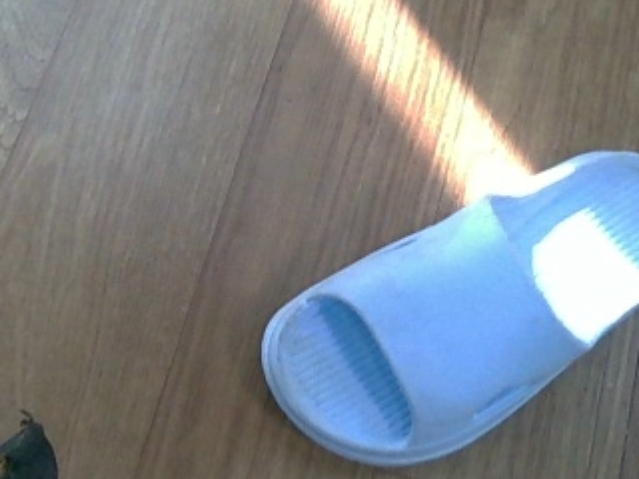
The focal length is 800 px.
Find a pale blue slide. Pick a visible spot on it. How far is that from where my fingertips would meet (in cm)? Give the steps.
Where the fingertips would meet: at (370, 453), depth ~ 10.2 cm
Pale blue slide: at (418, 346), depth ~ 37.1 cm
Forward = object depth - fingertip depth = 37.1 - 10.2 = 26.9 cm
Right of the fingertips ~ 4.6 cm
Down from the fingertips ~ 0.7 cm
Straight-line distance = sqrt(forward**2 + right**2 + down**2) = sqrt(26.9**2 + 4.6**2 + 0.7**2) = 27.3 cm
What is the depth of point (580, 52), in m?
0.490
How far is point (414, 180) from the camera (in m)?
0.453
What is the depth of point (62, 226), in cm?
42.1
